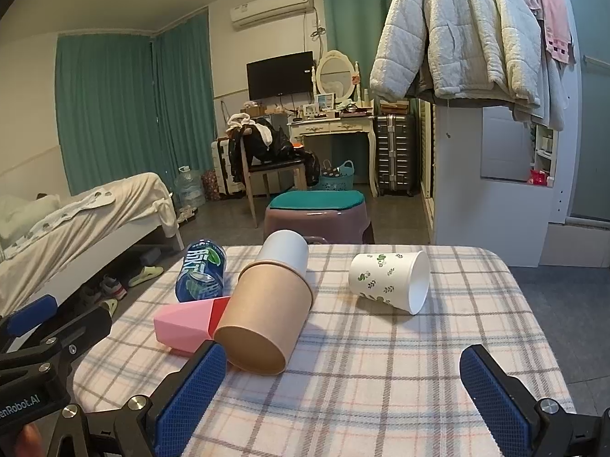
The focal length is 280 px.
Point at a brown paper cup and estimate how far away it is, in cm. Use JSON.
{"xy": [267, 317], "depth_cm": 23.6}
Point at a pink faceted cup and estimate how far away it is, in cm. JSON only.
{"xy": [185, 326], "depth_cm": 25.0}
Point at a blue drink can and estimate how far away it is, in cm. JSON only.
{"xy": [201, 269], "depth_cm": 32.5}
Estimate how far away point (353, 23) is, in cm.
198.2
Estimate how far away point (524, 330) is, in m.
0.271
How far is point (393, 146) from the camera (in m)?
2.177
